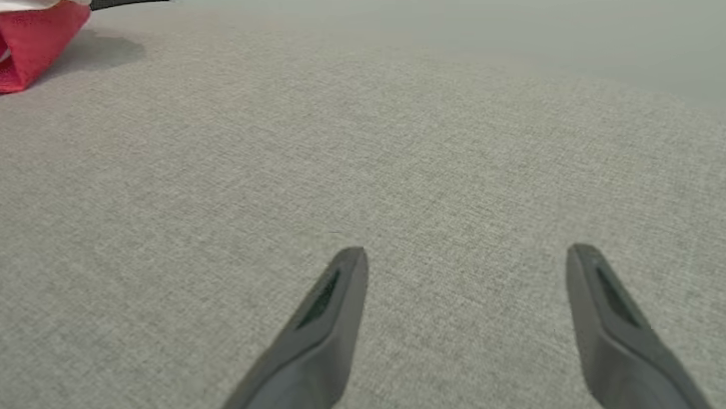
<question>Of the two, the spot at pixel (143,307) and the spot at pixel (665,314), which is closest to the camera? Tell me briefly.</question>
<answer>That would be the spot at pixel (665,314).</answer>
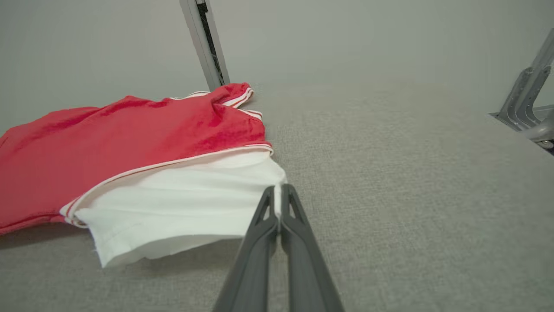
<question>Of the two, the spot at pixel (338,183) and the garment at (130,138), which is closest to the camera? Tell me briefly.</question>
<answer>That would be the spot at pixel (338,183).</answer>
